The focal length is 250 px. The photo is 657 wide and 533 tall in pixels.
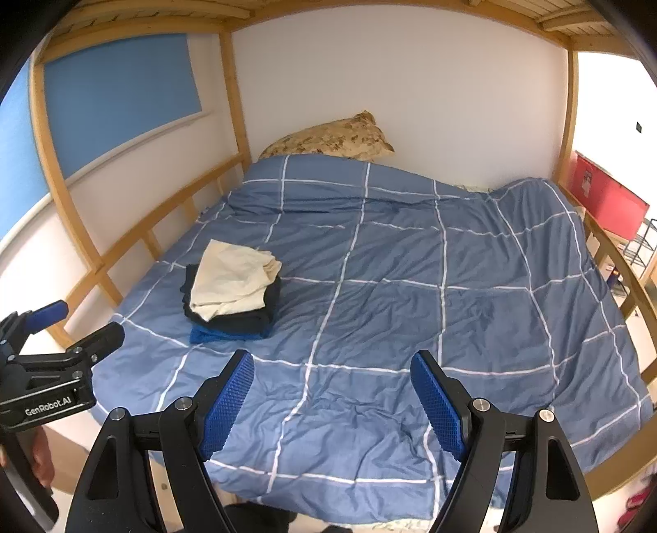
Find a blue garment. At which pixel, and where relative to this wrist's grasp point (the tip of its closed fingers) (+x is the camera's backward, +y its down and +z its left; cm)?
(213, 335), offset (-48.1, 10.6, 31.6)

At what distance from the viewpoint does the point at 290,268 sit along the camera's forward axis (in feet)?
2.552

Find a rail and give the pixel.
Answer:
(619,262)

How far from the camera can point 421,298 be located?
67.7cm

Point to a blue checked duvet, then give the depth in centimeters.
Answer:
(410,287), 70.2 centimeters

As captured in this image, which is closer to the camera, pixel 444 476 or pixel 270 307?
pixel 444 476

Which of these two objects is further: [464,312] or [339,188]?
[339,188]

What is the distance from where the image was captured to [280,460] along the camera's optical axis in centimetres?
38.0

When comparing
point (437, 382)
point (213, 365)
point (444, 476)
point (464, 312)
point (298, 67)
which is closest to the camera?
point (437, 382)

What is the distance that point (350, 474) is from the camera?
361 mm

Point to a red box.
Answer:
[607,196]

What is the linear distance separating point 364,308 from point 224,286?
36.7 cm

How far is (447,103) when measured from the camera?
0.931m

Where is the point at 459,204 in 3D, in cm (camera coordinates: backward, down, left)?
(-100.6, -35.0, -57.7)

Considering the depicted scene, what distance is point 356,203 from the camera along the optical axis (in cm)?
98.7

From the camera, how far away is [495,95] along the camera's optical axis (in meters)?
0.800

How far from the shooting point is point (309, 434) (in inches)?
16.62

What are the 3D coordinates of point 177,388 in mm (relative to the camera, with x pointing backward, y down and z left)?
(-479, 251, 365)

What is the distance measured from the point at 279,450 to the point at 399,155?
1.339 m

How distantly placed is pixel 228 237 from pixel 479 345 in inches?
35.79

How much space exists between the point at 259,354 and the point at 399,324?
0.360m
